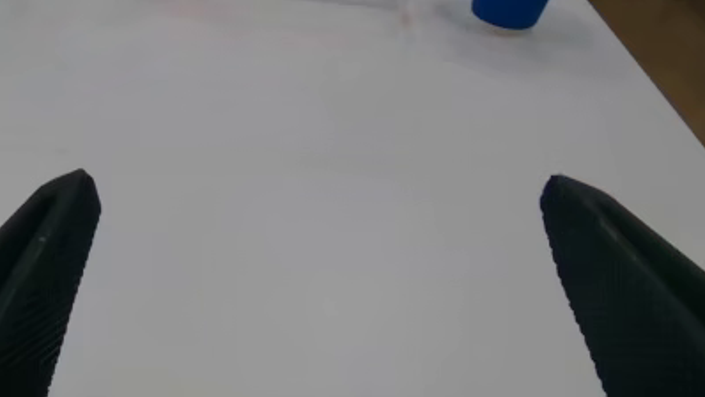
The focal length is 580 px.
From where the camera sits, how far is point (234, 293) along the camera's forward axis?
0.877ft

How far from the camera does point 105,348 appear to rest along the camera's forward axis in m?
0.23

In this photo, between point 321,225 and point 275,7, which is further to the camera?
point 275,7

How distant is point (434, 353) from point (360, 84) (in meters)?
0.23

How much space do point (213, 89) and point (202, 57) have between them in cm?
4.3

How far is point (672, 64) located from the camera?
7.394ft

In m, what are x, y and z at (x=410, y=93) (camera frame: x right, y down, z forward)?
(0.040, -0.076, 0.430)

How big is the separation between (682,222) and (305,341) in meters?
0.25

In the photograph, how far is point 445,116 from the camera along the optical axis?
1.361 ft

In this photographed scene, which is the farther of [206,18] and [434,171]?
[206,18]

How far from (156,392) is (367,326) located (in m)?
0.10

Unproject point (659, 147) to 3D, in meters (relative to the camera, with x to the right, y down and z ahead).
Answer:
(0.211, -0.035, 0.430)

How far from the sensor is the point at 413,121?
40.3cm

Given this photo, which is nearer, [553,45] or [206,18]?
[206,18]

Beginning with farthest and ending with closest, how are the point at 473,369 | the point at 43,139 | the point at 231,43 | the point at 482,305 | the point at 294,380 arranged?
1. the point at 231,43
2. the point at 43,139
3. the point at 482,305
4. the point at 473,369
5. the point at 294,380

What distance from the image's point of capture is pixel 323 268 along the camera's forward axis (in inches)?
11.39

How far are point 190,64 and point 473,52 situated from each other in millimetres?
231

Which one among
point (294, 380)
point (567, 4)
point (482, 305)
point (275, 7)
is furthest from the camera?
point (567, 4)

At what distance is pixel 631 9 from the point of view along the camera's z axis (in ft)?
8.49

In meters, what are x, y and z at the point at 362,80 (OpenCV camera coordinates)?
(0.006, -0.087, 0.432)

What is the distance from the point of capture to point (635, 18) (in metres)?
2.53

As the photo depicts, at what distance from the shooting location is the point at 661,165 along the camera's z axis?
1.357ft

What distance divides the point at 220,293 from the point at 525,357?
0.470 ft
